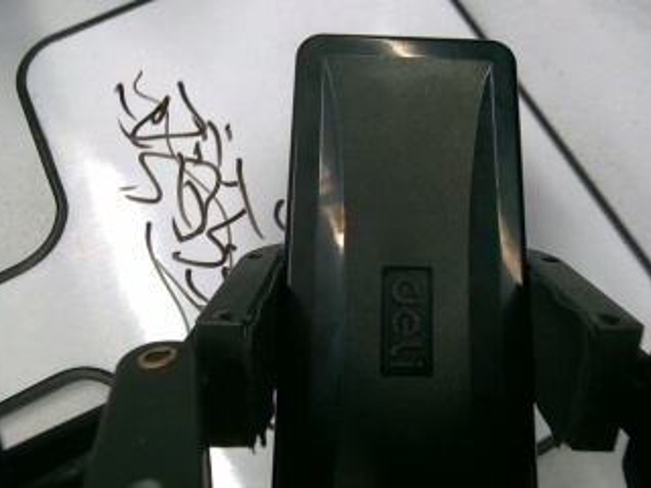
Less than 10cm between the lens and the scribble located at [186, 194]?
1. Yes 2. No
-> 2
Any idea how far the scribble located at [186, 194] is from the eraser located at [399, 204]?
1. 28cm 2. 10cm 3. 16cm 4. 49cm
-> 2
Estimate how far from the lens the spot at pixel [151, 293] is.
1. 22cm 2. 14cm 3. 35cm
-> 2
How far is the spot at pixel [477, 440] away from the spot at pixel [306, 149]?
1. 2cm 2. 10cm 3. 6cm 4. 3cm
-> 3
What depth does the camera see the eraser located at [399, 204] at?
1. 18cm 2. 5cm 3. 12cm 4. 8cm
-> 4
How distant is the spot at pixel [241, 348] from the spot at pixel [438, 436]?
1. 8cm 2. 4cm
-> 2
